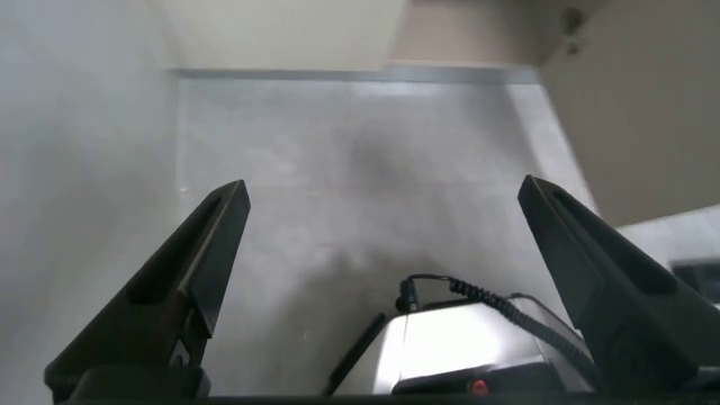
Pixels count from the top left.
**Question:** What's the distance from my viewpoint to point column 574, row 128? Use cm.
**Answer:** ~77.2 centimeters

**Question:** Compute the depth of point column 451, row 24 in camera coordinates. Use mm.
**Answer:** ~859 millimeters

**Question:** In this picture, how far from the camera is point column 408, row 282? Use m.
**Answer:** ~0.605 meters

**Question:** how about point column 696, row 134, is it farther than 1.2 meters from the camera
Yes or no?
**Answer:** no

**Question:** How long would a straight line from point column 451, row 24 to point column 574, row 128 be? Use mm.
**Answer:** ~367 millimeters

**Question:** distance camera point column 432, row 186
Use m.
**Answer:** ~0.907 meters

